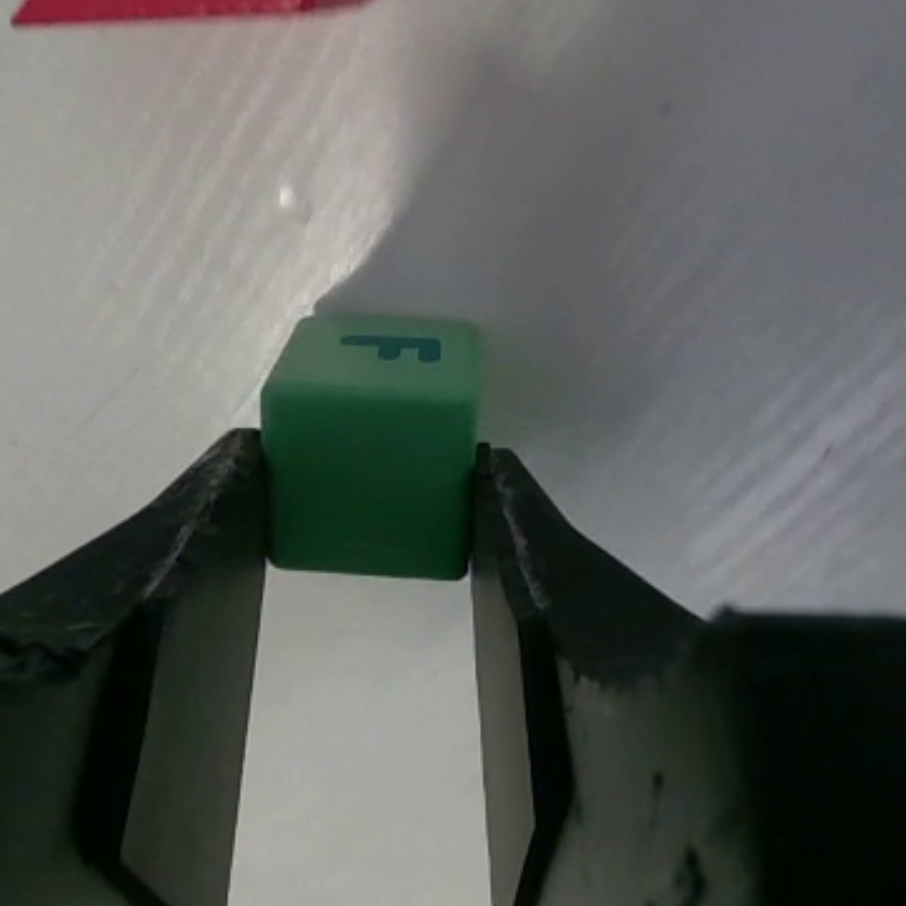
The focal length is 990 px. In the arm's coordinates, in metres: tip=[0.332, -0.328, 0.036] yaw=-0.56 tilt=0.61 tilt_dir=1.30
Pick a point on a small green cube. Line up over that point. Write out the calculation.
Small green cube: at (374, 444)
Going straight down, the gripper lands at: (370, 464)
Error right in the picture: about 0.003 m
Error up in the picture: about 0.008 m
Picture right, in the arm's axes = (cos(yaw), sin(yaw)) = (cos(-0.56), sin(-0.56)) = (0.847, -0.531)
Picture up, in the arm's axes = (-sin(yaw), cos(yaw)) = (0.531, 0.847)
Move = error right * picture right + error up * picture up = 0.003 * (0.847, -0.531) + 0.008 * (0.531, 0.847) = (0.007, 0.005) m
New position = tip + move = (0.332, -0.328) + (0.007, 0.005) = (0.339, -0.323) m
Distance to move = sqrt(0.007^2 + 0.005^2) = 0.009 m
Lined up before the move (within 0.02 m)? 0.009 < 0.02, so yes
